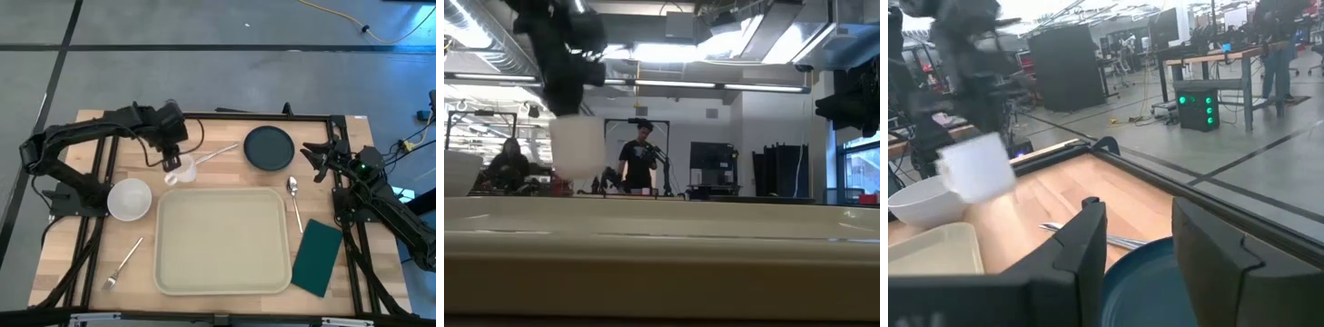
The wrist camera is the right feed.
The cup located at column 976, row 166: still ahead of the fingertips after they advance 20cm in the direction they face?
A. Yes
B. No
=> A
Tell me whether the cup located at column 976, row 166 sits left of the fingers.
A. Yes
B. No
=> A
